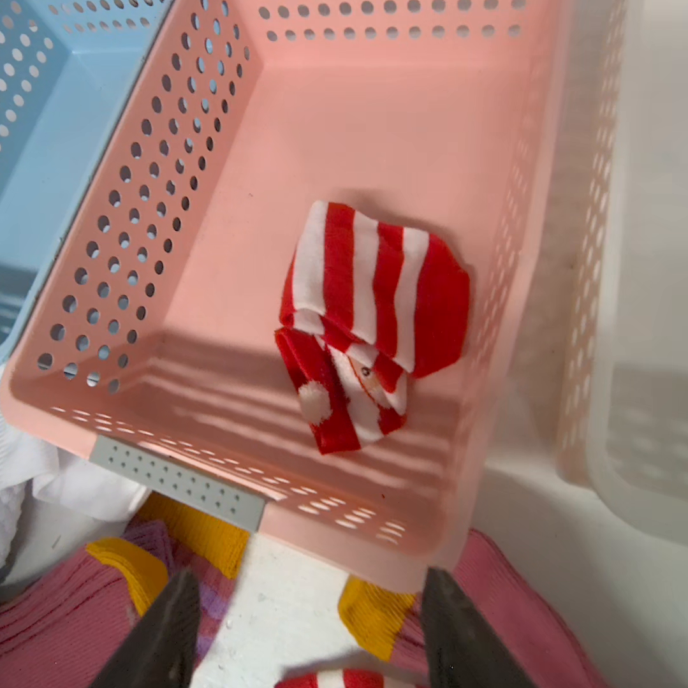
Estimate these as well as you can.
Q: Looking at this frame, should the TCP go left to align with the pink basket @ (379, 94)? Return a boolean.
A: False
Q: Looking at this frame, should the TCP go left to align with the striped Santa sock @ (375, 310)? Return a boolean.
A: False
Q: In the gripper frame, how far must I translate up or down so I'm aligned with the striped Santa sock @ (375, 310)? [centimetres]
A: Target offset 1.1 cm up.
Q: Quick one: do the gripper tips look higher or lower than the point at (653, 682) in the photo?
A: In the photo, the gripper tips appear higher than the point at (653, 682).
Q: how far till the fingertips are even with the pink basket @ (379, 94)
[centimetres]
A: The pink basket @ (379, 94) is 26.9 cm ahead.
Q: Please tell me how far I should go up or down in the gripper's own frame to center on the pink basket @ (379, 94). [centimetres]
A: 10.1 cm up in the wrist view.
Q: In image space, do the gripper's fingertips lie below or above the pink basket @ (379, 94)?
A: In the image, the gripper's fingertips are below the pink basket @ (379, 94).
